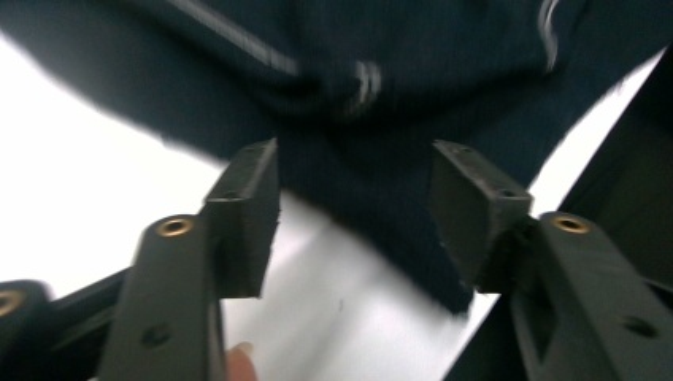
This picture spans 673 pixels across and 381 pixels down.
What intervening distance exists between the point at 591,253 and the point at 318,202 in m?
0.080

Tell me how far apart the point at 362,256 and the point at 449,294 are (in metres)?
0.034

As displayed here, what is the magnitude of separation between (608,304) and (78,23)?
0.205 meters

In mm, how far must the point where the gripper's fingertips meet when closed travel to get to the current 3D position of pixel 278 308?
48

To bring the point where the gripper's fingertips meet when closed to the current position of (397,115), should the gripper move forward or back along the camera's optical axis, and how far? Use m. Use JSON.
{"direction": "forward", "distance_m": 0.048}

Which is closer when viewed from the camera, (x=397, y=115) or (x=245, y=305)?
(x=245, y=305)

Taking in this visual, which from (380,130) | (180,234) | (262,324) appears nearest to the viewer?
(180,234)

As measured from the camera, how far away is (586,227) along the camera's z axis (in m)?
0.071

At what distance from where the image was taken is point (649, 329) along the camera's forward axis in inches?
2.00

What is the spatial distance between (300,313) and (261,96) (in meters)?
0.088

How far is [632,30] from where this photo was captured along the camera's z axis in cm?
21.9

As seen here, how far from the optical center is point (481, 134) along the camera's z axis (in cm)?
16.3

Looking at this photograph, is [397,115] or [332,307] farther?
[397,115]

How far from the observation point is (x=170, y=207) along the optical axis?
125 mm

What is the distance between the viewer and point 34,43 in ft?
0.481

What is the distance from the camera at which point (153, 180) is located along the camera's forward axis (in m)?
0.130

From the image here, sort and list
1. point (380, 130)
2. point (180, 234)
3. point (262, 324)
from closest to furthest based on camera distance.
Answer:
point (180, 234), point (262, 324), point (380, 130)

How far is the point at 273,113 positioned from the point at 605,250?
0.118m

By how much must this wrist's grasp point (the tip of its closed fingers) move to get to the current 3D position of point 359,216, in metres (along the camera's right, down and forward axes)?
(0.003, 0.014, 0.016)

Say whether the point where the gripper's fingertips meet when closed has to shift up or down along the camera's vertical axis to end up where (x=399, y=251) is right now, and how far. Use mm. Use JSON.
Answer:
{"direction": "down", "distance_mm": 26}

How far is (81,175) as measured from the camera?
12.6cm

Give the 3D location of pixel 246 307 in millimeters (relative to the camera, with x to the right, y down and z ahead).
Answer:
(-28, 37, 109)

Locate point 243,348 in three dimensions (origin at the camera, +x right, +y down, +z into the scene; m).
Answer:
(-0.028, 0.047, 0.103)

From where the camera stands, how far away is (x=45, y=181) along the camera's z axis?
0.399 feet

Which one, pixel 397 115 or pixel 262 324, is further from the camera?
pixel 397 115

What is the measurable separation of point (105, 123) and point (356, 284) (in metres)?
0.117

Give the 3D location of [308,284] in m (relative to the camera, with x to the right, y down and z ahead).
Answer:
(-0.009, 0.032, 0.116)
